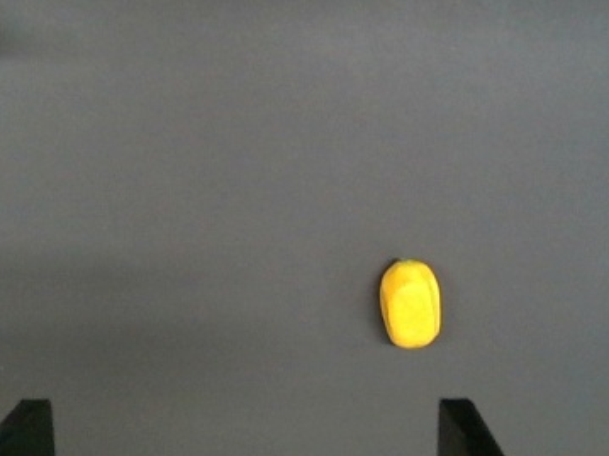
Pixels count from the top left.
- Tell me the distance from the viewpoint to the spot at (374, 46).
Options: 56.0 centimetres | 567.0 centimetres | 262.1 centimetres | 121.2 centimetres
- 56.0 centimetres
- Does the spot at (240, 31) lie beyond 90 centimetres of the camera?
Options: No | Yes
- No
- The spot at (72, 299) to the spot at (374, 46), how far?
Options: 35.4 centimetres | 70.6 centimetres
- 35.4 centimetres
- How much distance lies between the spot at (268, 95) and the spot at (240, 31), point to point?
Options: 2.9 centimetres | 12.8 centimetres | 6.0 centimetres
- 6.0 centimetres
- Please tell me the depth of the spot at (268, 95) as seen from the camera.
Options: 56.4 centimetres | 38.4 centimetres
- 56.4 centimetres
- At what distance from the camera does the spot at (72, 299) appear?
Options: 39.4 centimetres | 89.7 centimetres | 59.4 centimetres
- 59.4 centimetres
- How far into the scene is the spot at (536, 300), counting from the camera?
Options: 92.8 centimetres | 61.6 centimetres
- 61.6 centimetres
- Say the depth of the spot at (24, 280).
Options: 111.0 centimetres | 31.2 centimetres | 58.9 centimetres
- 58.9 centimetres
